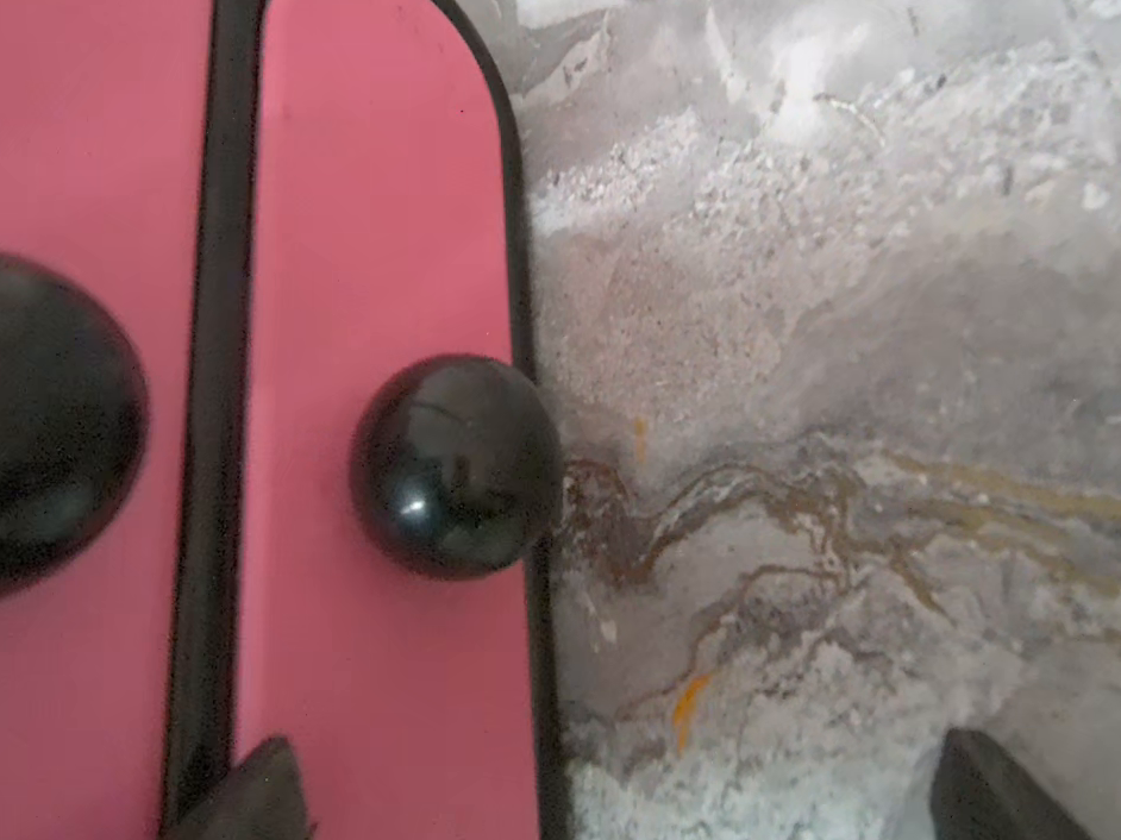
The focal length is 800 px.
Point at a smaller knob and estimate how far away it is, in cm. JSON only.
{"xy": [451, 465], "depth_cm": 11.1}
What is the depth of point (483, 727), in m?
0.12
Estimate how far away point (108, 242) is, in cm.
9.8
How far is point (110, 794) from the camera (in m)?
0.09
